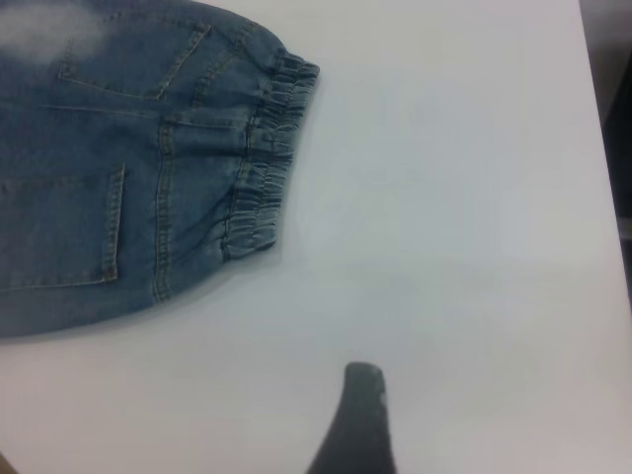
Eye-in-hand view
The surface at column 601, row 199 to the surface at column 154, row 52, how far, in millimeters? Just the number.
434
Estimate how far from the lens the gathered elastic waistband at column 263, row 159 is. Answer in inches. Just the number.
21
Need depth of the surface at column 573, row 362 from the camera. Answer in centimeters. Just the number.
42
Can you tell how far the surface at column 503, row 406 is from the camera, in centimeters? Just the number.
40
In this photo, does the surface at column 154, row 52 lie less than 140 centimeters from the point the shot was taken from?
yep
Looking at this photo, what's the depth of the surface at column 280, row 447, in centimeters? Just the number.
40
